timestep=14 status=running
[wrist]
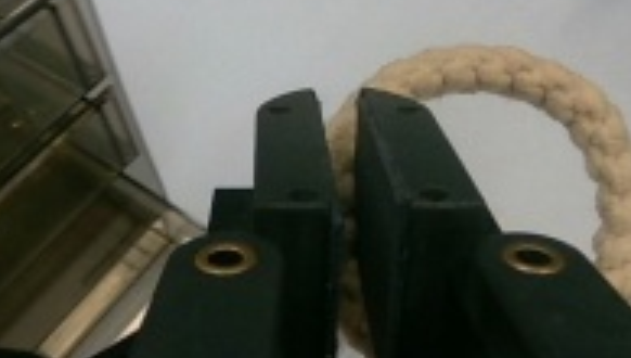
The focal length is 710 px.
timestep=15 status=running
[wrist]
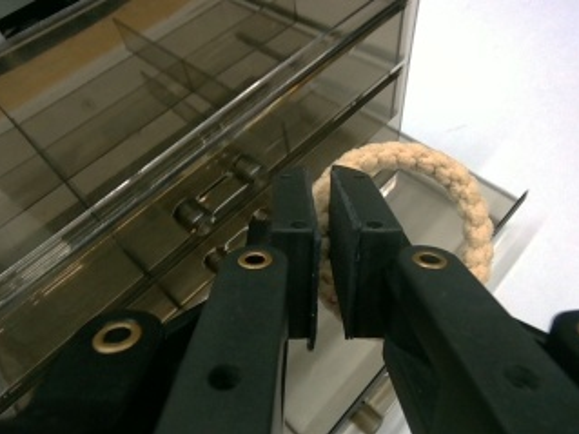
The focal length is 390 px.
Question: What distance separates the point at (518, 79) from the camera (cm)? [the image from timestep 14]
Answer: The point at (518, 79) sits about 11 cm away.

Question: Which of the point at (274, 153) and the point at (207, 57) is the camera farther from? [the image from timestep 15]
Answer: I think the point at (207, 57).

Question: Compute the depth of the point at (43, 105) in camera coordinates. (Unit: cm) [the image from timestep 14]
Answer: That's 17 cm.

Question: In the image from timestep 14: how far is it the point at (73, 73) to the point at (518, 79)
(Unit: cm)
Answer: I'd say 11 cm.

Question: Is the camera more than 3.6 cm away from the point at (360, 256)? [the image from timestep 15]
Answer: Yes

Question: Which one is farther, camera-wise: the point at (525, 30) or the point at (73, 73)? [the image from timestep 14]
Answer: the point at (525, 30)

